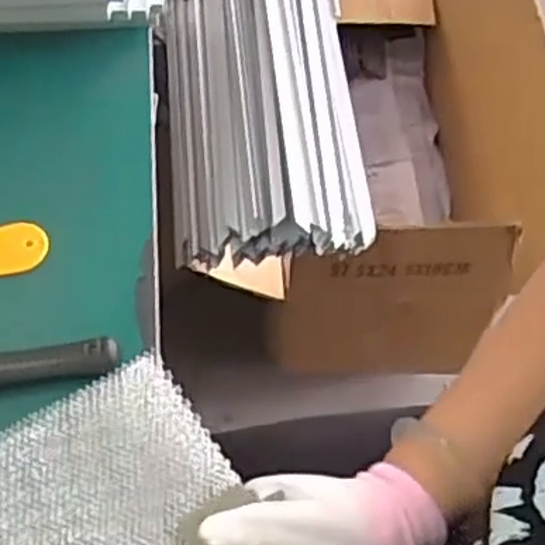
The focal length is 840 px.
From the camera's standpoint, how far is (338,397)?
1.269 metres

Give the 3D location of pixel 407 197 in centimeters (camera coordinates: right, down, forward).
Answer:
(17.5, -9.8, 114.4)

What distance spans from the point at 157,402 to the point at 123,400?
0.063 ft

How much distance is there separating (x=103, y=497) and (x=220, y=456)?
0.220 ft

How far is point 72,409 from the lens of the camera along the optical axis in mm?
469

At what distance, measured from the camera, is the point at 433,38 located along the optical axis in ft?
4.055

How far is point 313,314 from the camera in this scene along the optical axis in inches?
39.09

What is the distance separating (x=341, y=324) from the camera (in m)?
1.007

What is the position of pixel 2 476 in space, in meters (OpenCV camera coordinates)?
(-0.148, 0.112, 0.445)

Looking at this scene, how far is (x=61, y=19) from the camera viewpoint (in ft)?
2.033

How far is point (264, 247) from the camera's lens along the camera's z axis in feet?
2.420

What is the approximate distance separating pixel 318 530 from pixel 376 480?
0.055 meters

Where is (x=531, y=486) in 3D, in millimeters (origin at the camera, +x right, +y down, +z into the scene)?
(98, 82, 336)

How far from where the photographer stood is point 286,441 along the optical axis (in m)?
0.714

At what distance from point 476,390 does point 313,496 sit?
0.361 feet

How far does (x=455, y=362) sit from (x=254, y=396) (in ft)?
1.065

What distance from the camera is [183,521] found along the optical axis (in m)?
0.438
